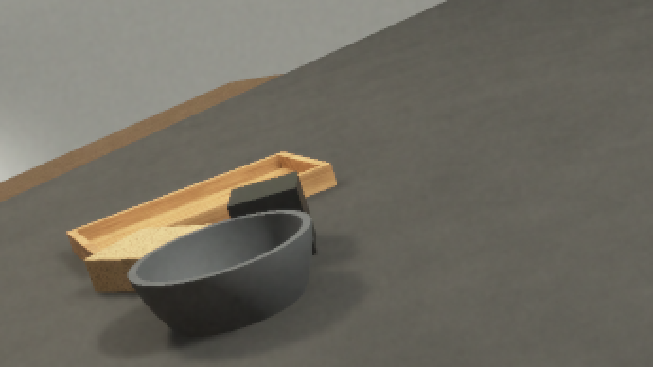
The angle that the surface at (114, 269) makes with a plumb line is 1 degree.
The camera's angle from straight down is 76 degrees.
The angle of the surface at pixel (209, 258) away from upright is 21 degrees.
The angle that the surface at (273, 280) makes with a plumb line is 20 degrees.
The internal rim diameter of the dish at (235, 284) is 92 millimeters.
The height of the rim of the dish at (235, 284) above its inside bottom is 30 millimeters.
